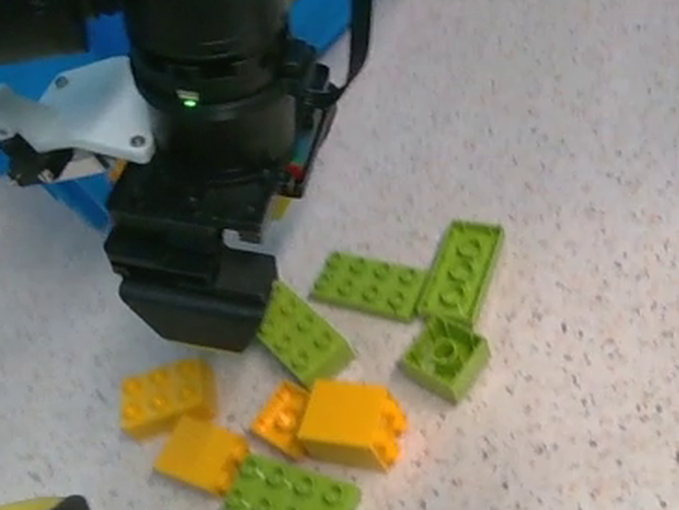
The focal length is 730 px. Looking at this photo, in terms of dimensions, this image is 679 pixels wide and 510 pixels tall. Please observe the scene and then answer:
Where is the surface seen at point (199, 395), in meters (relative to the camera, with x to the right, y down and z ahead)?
(-0.074, 0.075, 0.390)

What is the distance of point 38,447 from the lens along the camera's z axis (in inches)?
16.75

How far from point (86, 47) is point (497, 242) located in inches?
9.57

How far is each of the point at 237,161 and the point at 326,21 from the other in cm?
30.4

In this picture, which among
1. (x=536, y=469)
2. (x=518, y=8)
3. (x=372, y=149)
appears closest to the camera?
(x=536, y=469)

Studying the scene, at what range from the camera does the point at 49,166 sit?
1.016 feet

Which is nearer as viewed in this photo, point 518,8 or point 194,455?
point 194,455

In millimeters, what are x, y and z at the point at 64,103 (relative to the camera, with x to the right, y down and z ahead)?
(-112, -62, 304)

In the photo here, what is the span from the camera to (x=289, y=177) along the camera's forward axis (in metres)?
0.295

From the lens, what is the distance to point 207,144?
0.271m

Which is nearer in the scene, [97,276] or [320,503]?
[320,503]

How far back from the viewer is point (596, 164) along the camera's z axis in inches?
16.83

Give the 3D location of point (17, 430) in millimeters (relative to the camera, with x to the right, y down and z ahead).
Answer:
(-190, 104, 438)

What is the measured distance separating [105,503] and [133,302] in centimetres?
14.8

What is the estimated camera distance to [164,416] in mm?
390

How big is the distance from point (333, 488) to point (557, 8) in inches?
15.07

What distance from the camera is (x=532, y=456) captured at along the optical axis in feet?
1.093

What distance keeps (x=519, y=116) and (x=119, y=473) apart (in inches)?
12.78

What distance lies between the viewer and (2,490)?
0.415 m

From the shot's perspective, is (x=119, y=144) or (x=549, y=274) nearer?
(x=119, y=144)

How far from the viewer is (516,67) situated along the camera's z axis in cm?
50.1

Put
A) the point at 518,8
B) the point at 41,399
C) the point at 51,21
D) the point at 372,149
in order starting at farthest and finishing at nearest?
1. the point at 518,8
2. the point at 372,149
3. the point at 41,399
4. the point at 51,21

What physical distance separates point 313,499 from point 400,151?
239 millimetres
